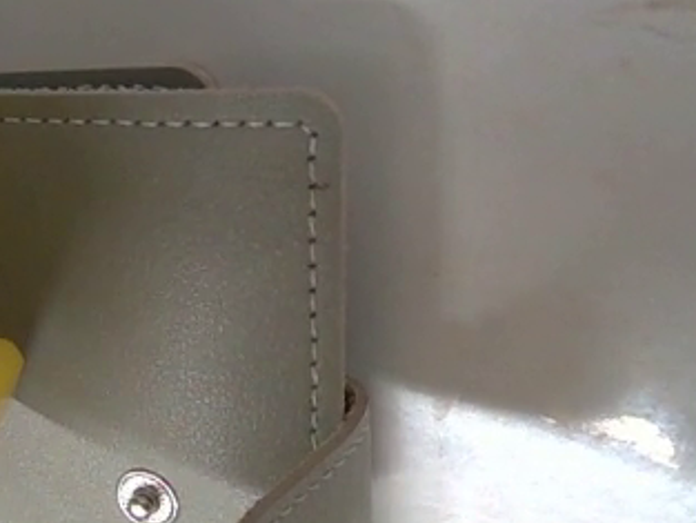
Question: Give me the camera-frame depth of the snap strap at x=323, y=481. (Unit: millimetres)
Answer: 99

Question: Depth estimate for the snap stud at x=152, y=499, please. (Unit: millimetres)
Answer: 112

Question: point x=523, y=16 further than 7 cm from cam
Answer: Yes.

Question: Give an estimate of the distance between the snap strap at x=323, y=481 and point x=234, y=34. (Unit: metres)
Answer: 0.054

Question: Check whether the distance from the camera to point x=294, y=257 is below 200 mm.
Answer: Yes.

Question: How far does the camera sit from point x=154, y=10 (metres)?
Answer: 0.108

